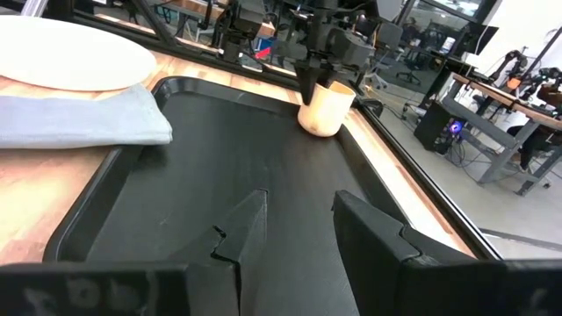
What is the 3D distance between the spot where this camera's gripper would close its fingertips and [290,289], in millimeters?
171

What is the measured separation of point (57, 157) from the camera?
289 millimetres

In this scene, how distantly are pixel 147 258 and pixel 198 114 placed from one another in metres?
0.281

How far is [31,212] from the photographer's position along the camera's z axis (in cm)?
23.2

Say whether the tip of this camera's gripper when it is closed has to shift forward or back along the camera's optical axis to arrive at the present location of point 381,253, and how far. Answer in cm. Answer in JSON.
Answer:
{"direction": "back", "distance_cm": 4.0}

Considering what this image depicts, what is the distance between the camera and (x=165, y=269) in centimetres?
3.4

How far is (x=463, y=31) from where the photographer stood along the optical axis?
3.497m

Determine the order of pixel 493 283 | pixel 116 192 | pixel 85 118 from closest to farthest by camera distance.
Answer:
pixel 493 283
pixel 116 192
pixel 85 118

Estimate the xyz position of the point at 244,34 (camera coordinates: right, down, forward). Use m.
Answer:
(-0.083, -0.288, 0.664)

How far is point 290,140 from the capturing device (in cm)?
49.4

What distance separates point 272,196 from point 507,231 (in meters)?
2.692

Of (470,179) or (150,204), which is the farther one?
(470,179)

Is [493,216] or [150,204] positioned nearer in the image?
[150,204]

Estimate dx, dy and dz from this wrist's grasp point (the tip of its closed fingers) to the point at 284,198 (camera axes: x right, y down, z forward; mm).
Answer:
(-5, 31, 245)

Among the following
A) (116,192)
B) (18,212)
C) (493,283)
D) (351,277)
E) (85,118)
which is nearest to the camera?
(493,283)

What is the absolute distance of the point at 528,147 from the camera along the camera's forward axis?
2802mm

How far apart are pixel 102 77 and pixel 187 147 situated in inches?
8.64

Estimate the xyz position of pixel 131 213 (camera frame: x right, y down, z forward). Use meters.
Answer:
(-0.137, 0.051, 0.261)

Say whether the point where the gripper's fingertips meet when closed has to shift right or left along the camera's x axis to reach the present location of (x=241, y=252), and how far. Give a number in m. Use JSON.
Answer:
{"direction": "left", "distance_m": 0.019}

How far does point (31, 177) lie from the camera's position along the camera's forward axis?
0.851 ft

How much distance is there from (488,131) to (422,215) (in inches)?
126.20

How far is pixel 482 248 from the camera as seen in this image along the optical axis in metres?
0.380

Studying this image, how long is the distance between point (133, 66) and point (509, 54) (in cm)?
407.3

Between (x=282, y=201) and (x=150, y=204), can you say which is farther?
(x=282, y=201)

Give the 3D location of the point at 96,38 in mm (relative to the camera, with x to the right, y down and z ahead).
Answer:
(-371, -243, 571)

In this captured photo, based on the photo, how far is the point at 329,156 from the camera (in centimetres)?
48.8

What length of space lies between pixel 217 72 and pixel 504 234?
100.78 inches
